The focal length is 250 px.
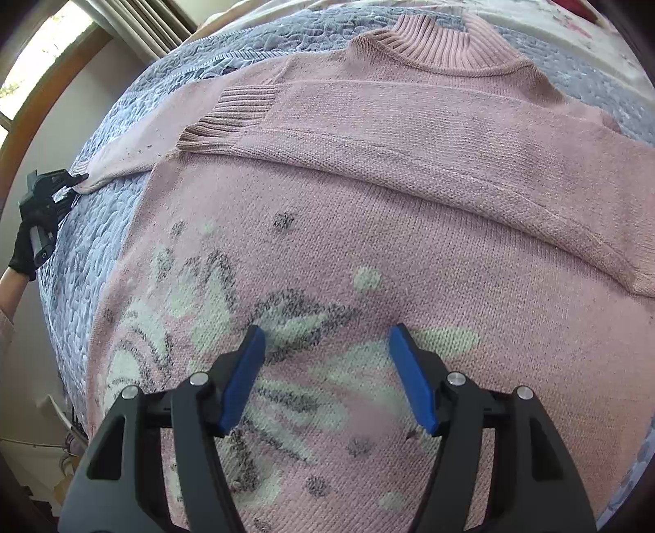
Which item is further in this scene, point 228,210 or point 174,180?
point 174,180

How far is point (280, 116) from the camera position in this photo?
174 millimetres

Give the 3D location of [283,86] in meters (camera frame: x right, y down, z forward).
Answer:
(-0.043, -0.173, 0.191)

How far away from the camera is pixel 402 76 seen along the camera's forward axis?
0.555ft

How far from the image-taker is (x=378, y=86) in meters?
0.165

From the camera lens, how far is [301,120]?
167 mm

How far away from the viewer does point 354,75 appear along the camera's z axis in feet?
0.605

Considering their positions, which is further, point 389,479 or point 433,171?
point 433,171

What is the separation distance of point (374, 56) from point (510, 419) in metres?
0.278

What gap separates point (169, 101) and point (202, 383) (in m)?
0.378

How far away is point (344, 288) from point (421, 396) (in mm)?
61

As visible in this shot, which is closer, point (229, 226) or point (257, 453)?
point (257, 453)

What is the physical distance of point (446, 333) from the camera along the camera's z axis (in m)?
0.100

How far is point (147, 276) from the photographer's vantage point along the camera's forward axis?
0.484 ft

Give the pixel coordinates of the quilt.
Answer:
(94, 230)

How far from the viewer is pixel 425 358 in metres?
0.084

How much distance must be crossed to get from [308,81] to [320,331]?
217 millimetres

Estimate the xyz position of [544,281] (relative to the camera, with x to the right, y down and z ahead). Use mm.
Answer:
(109, 6, 92)
